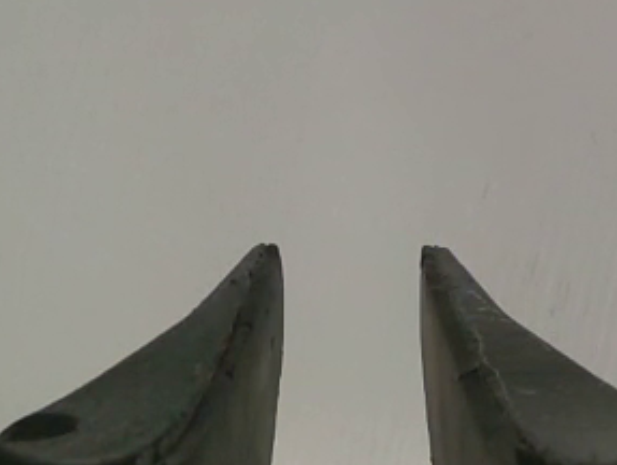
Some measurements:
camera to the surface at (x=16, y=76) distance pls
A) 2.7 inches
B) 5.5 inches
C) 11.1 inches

C)

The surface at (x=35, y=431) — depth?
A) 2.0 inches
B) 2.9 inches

B)

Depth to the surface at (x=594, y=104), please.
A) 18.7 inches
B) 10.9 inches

B)

